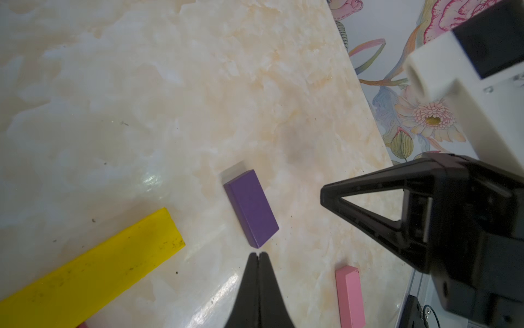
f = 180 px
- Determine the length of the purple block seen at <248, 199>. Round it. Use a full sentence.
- The estimated length of the purple block seen at <248, 199> is 6 cm.
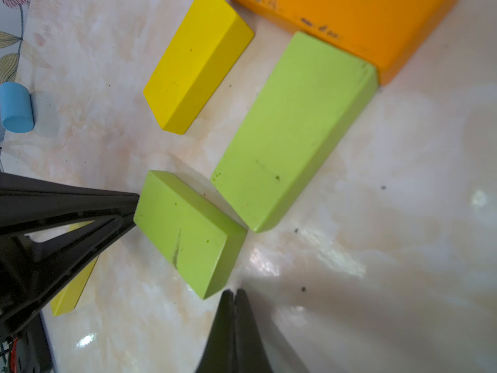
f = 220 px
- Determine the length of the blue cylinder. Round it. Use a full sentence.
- The estimated length of the blue cylinder is 6 cm.
